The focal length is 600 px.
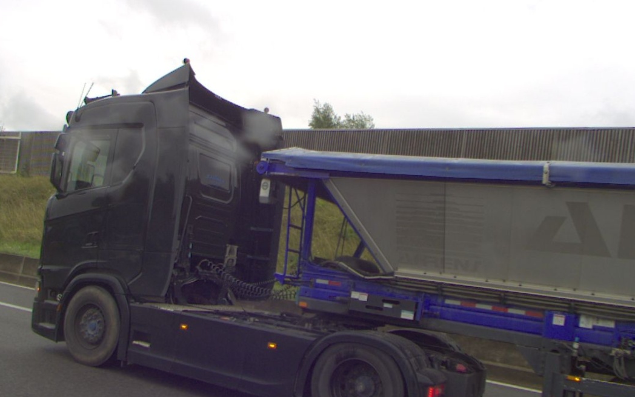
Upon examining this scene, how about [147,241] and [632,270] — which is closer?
[632,270]

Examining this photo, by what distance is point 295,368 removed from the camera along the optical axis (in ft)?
20.2

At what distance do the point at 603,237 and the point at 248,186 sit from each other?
367 cm

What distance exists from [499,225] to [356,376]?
1.97 m

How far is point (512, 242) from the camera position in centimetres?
584

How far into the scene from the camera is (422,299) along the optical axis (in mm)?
6318

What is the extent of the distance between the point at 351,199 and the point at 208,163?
1753 mm

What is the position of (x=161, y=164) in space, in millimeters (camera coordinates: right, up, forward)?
(-1958, 416, 7415)

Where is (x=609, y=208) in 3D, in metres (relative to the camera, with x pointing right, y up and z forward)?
(2.47, -0.10, 5.41)

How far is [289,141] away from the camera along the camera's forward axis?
904cm

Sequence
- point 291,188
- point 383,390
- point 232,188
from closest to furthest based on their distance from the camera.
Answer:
point 383,390 < point 232,188 < point 291,188

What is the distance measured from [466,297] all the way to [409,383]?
101 cm

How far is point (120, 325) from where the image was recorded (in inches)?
285

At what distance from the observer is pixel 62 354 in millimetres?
7937

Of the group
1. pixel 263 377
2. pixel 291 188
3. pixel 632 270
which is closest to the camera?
pixel 632 270

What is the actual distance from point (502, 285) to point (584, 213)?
953 mm

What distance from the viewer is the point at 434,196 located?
6014 millimetres

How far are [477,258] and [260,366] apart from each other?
96.6 inches

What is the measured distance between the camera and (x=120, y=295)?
725 cm

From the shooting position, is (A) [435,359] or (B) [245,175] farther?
(B) [245,175]

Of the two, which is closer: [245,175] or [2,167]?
[245,175]

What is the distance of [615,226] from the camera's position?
5.43 meters

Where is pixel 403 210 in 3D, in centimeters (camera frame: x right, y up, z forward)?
(86, -12, 621)
